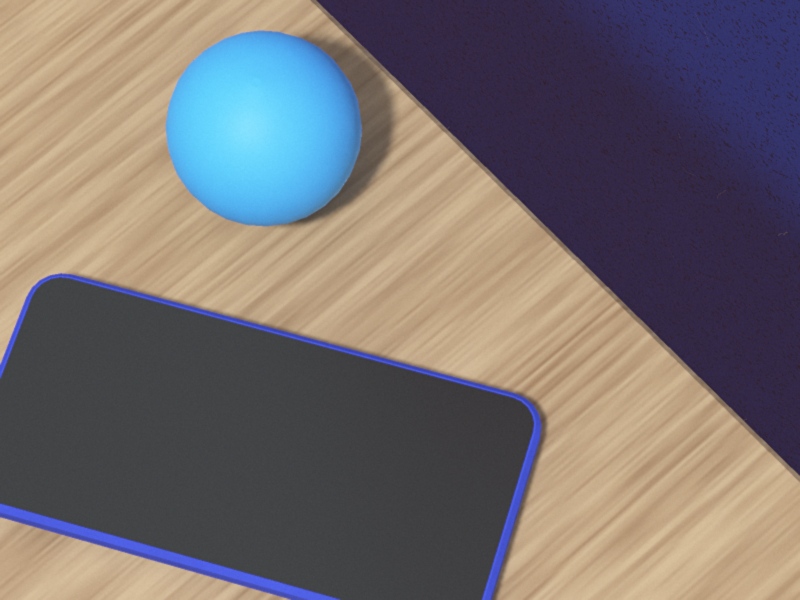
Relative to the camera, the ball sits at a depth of 0.795 metres.
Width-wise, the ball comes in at 0.056 metres.
